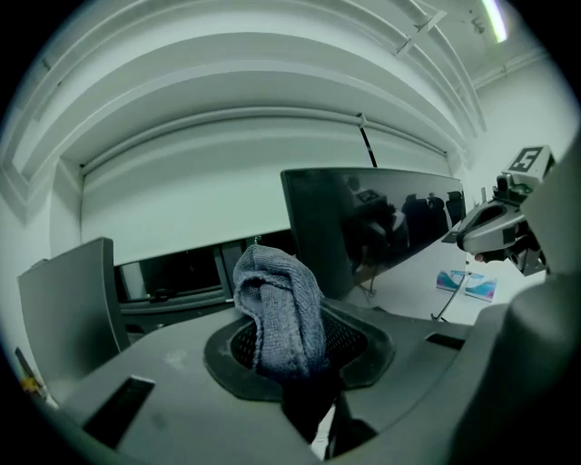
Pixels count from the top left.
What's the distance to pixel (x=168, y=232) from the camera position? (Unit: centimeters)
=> 42.3 centimeters
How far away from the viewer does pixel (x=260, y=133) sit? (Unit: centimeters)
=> 53.0 centimeters
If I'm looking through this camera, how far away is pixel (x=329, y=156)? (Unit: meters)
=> 0.611 meters
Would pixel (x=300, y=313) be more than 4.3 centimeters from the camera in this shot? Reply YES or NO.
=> YES
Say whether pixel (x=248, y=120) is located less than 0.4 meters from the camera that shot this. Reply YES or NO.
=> NO
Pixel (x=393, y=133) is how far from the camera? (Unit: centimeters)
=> 76.2 centimeters
